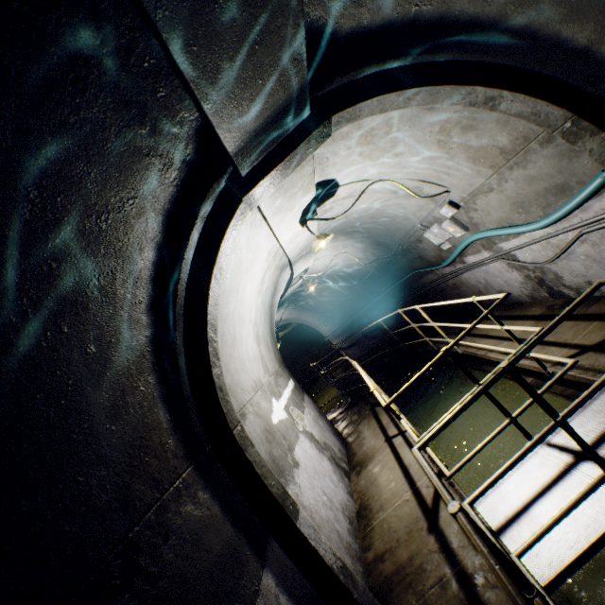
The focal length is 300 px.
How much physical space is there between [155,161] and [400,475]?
186 inches

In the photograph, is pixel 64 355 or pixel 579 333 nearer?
pixel 64 355

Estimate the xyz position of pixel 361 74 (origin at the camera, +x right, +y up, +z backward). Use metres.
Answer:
(0.51, 1.98, -2.62)

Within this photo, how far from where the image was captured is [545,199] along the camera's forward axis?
3.71 m

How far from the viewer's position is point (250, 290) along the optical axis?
491cm

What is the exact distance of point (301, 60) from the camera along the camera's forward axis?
2051 millimetres

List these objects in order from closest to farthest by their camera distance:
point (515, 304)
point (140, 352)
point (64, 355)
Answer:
point (64, 355), point (140, 352), point (515, 304)

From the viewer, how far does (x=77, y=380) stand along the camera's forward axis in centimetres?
150

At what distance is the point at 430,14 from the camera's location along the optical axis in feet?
7.22

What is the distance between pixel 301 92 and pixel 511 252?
175 inches

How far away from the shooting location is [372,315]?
11.3m

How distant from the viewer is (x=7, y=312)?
1181mm

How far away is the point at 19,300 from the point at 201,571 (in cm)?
174

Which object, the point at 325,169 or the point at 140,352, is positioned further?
the point at 325,169

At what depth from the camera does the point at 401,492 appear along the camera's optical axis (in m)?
3.99

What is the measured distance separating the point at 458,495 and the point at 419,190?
14.3ft

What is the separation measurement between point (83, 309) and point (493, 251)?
19.6ft

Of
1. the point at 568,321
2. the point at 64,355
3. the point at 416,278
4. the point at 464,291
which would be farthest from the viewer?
the point at 416,278

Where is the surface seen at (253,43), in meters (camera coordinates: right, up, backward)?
(-0.27, 1.44, -1.68)

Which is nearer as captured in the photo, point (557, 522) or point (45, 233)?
point (45, 233)

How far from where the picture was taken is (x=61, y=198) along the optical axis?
1350mm

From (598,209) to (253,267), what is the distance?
167 inches

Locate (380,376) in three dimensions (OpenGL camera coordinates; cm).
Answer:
(285, -271, -1104)
